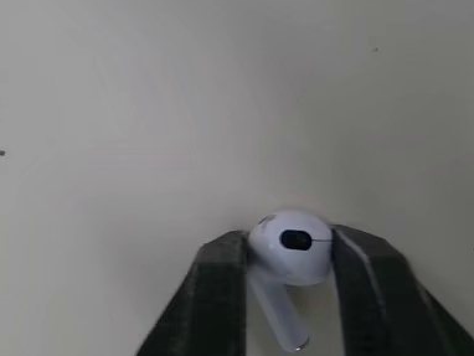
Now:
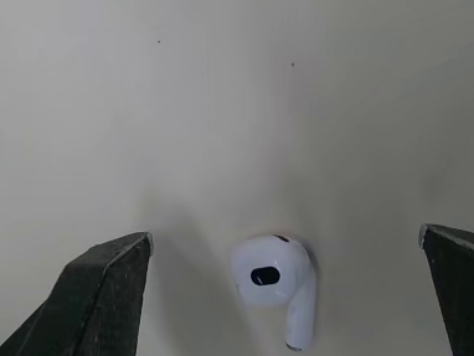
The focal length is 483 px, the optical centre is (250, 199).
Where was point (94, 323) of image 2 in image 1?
on the gripper
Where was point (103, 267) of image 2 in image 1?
on the gripper
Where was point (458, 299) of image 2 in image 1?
on the gripper
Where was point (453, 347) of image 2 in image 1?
on the gripper
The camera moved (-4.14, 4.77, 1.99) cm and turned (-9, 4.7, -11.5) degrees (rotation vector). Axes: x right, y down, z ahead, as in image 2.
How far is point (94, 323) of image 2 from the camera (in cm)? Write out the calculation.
Match in image 1: it moves with the camera, so can't triangulate
Depth by eye ≈ 6.8 cm
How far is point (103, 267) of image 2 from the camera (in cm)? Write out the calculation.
Match in image 1: it moves with the camera, so can't triangulate
Depth by eye ≈ 7.6 cm
